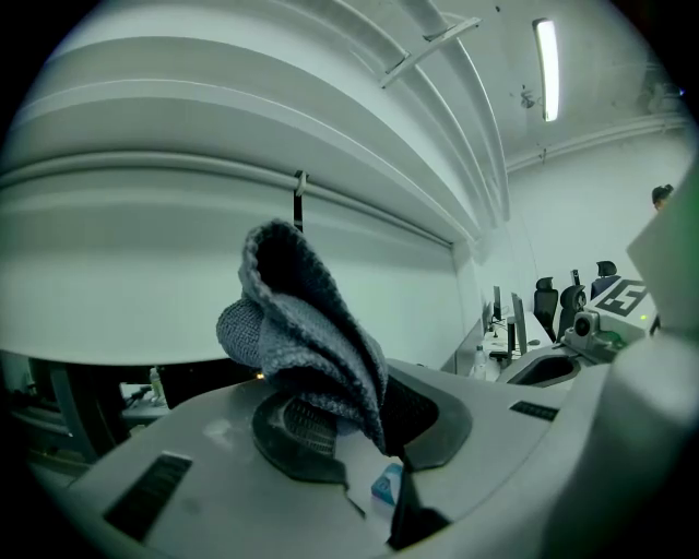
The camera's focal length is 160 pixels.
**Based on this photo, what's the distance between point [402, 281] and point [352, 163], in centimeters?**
~64.4cm

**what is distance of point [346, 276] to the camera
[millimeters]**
~656mm

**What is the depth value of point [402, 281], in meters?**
~0.908m

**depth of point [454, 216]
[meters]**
~1.417m

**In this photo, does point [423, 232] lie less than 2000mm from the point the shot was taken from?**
yes

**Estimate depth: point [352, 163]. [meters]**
~0.541m

